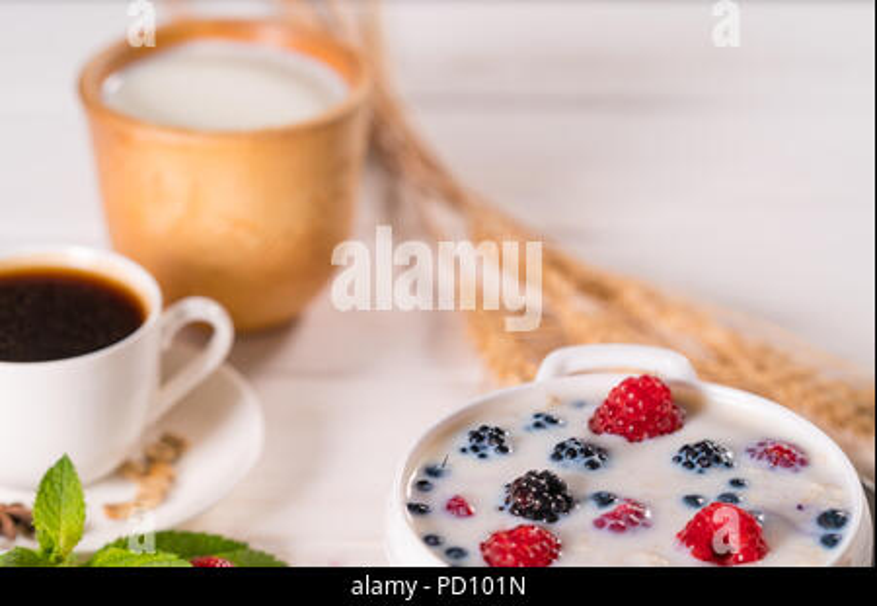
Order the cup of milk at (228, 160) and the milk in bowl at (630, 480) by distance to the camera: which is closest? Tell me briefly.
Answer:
The milk in bowl, by the look of it.
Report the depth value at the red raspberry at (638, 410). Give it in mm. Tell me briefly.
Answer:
It's roughly 570 mm from the lens.
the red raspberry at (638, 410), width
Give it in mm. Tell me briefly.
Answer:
21 mm wide.
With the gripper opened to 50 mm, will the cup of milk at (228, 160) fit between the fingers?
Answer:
no
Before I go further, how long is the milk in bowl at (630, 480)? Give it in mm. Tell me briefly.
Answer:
It measures roughly 109 mm.
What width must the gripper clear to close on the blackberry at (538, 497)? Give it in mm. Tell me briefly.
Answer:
Approximately 16 mm.
